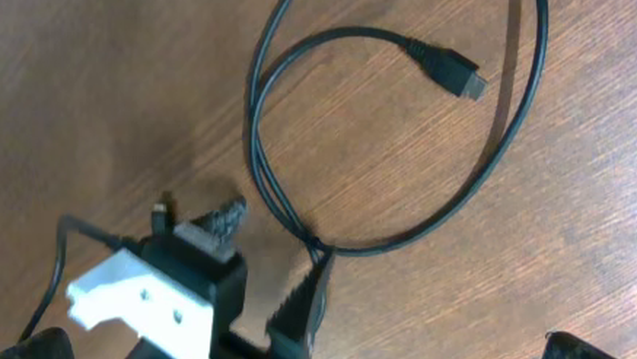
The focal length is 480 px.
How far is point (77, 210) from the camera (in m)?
0.41
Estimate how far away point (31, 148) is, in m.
0.42
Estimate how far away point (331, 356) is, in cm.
35.4
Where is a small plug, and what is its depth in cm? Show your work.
Pixel: (446, 66)
Opposite edges: (410, 43), (482, 91)
Span in pixels = sqrt((482 - 410)**2 + (91 - 43)**2) = 87 px
Physical span ~ 5.3 cm
Distance from the camera = focal length * physical span / span in pixels = 480 * 5.3 / 87 = 29.2 cm
